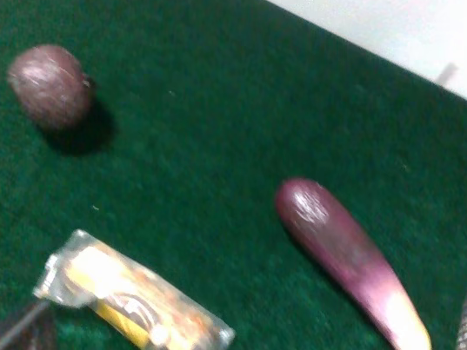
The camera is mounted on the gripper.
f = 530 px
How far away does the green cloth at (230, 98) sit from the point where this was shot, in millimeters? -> 455
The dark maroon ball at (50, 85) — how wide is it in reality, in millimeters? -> 50
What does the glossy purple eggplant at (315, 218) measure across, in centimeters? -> 3.4
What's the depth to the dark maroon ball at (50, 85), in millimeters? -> 373
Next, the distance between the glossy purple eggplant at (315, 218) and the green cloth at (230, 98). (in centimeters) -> 14.1
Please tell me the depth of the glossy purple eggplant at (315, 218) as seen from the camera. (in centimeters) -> 37.8
